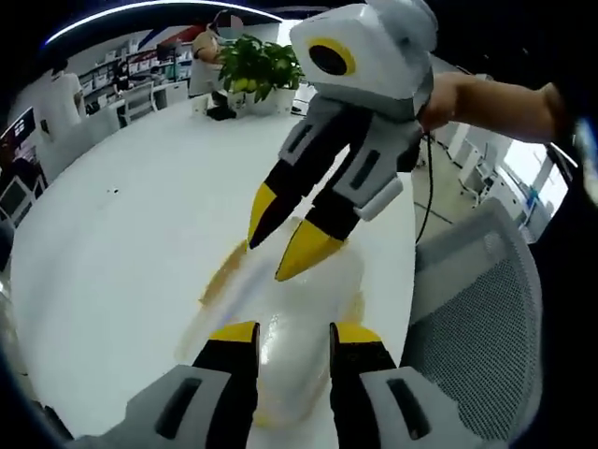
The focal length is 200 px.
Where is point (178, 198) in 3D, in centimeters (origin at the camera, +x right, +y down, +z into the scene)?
(-20.5, -5.7, 30.2)

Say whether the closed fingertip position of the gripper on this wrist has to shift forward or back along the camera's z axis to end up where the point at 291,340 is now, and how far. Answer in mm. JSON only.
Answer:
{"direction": "forward", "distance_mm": 65}

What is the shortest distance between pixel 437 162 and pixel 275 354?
4.383 m

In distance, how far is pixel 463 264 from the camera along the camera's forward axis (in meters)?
0.213

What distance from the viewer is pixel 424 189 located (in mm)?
2177

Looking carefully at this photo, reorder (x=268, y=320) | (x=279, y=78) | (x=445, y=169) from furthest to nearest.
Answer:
(x=445, y=169), (x=279, y=78), (x=268, y=320)

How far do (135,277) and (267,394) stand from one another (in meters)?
0.220

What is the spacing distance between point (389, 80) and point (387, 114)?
0.095ft

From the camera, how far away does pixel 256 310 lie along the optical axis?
20.6cm

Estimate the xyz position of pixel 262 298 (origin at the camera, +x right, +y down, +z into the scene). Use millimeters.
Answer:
(-39, 77, 216)

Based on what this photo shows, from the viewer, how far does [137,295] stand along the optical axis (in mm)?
183

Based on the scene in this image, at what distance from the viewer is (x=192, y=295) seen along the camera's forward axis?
20.2cm

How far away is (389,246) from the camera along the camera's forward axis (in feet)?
0.972

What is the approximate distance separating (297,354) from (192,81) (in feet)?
5.641

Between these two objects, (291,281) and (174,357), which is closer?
(174,357)

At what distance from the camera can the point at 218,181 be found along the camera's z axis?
0.342m

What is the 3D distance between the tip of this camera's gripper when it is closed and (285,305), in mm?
97

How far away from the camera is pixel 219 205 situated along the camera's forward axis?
0.994 ft

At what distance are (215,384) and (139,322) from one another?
0.204 meters

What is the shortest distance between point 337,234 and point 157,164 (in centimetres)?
46.7

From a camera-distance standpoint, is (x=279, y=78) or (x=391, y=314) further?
(x=279, y=78)

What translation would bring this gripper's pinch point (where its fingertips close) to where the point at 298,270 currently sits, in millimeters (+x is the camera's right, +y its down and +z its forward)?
(4, -26, -2)

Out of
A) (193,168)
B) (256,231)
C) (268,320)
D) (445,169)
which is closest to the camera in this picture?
(256,231)

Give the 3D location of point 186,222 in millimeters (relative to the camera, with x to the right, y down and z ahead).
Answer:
(-167, -14, 271)

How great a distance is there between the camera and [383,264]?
0.271 metres

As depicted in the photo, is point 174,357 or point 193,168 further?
point 193,168

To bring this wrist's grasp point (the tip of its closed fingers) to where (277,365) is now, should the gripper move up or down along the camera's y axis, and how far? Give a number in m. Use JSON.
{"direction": "down", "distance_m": 0.086}
